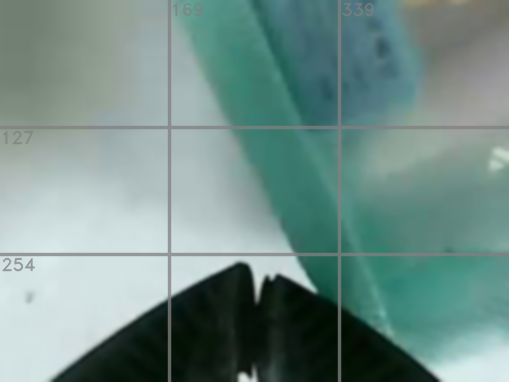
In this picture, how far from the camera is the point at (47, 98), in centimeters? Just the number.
14.8
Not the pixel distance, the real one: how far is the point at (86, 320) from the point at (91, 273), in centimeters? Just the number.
1.4
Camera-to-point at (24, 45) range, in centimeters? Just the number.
14.2
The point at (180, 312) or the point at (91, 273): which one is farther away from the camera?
point at (91, 273)
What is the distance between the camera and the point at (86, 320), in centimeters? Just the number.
17.7
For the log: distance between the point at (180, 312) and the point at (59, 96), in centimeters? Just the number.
5.4
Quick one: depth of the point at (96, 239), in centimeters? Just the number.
16.4
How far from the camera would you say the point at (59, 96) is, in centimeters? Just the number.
14.7
